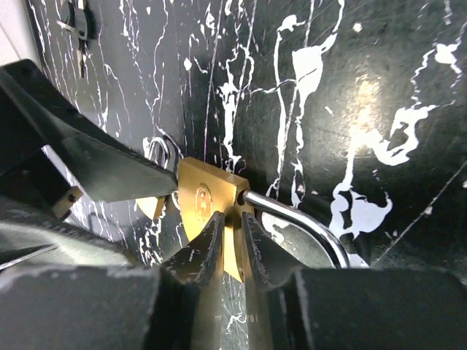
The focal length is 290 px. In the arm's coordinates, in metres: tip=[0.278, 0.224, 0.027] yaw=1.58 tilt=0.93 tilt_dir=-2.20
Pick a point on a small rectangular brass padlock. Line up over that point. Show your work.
Small rectangular brass padlock: at (209, 189)
Going straight down, the gripper lands at: (232, 215)
Error right in the image ≈ -0.014 m
Error up in the image ≈ 0.011 m
Image right, in the arm's axes = (cos(yaw), sin(yaw)) = (cos(1.58), sin(1.58)) = (-0.009, 1.000)
Image up, in the arm's axes = (-sin(yaw), cos(yaw)) = (-1.000, -0.009)
Move = error right × image right + error up × image up = -0.014 × (-0.009, 1.000) + 0.011 × (-1.000, -0.009) = (-0.011, -0.014) m
New position = tip + move = (0.278, 0.224) + (-0.011, -0.014) = (0.267, 0.210) m
Distance to move = √((-0.011)² + (-0.014)²) = 0.018 m
Lined up to begin with (within 0.02 m)? 0.018 < 0.02, so yes
